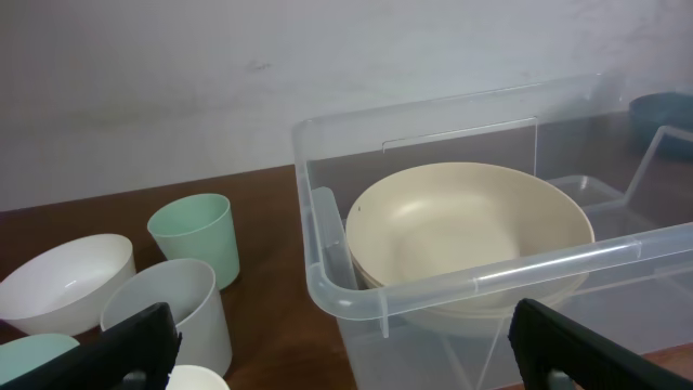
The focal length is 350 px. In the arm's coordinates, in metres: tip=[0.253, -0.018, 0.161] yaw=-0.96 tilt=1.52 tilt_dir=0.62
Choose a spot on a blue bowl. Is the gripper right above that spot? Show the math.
Blue bowl: pixel (657, 109)
Going straight down, the gripper lands: below the image
Gap right in the image: about 0.317 m
Gap up in the image: about 0.294 m
Image right, in the arm's axes = (cos(yaw), sin(yaw)) = (cos(-0.96), sin(-0.96)) = (0.574, -0.819)
Image up, in the arm's axes = (-sin(yaw), cos(yaw)) = (0.819, 0.574)
Move = gap right * image right + gap up * image up = 0.317 * (0.574, -0.819) + 0.294 * (0.819, 0.574) = (0.423, -0.091) m
New position = tip + move = (0.253, -0.018) + (0.423, -0.091) = (0.676, -0.109) m
Distance to move = sqrt(0.423^2 + (-0.091)^2) = 0.433 m
Lined up (within 0.02 m)? 0.433 >= 0.02, so no
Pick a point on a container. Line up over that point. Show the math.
Container: pixel (547, 129)
Going straight down, the gripper lands: below the image
Gap right in the image: about 0.235 m
Gap up in the image: about 0.347 m
Image right, in the arm's axes = (cos(yaw), sin(yaw)) = (cos(-0.96), sin(-0.96)) = (0.574, -0.819)
Image up, in the arm's axes = (-sin(yaw), cos(yaw)) = (0.819, 0.574)
Move = gap right * image right + gap up * image up = 0.235 * (0.574, -0.819) + 0.347 * (0.819, 0.574) = (0.419, 0.007) m
New position = tip + move = (0.253, -0.018) + (0.419, 0.007) = (0.672, -0.011) m
Distance to move = sqrt(0.419^2 + 0.007^2) = 0.419 m
Lined up already (within 0.02 m)? 0.419 >= 0.02, so no
